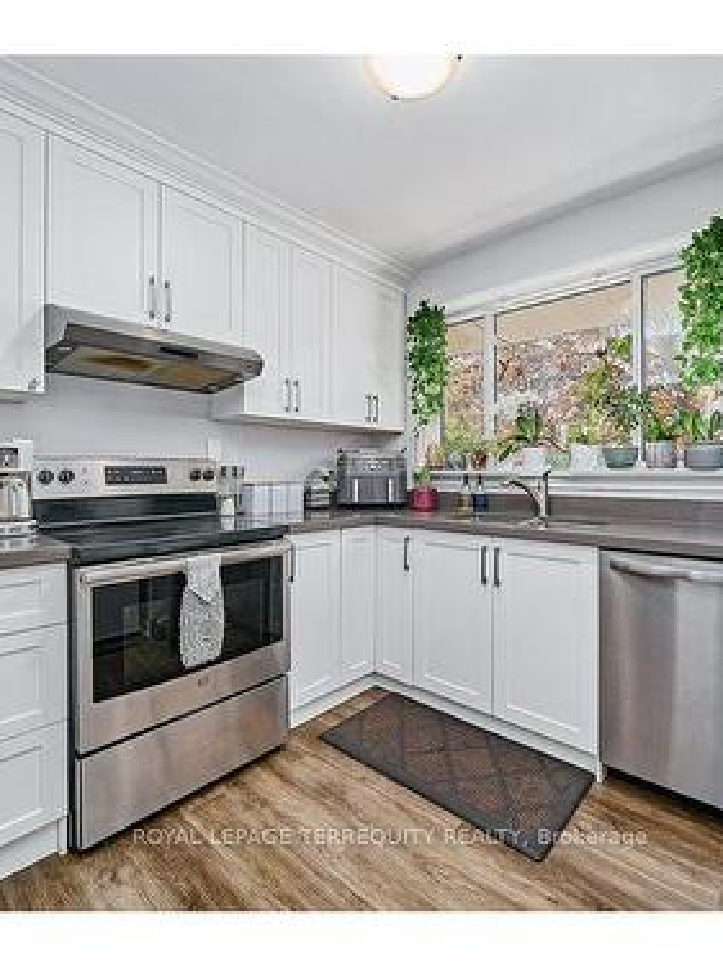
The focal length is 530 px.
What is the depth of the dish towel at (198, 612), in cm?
179.4
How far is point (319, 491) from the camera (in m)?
2.95
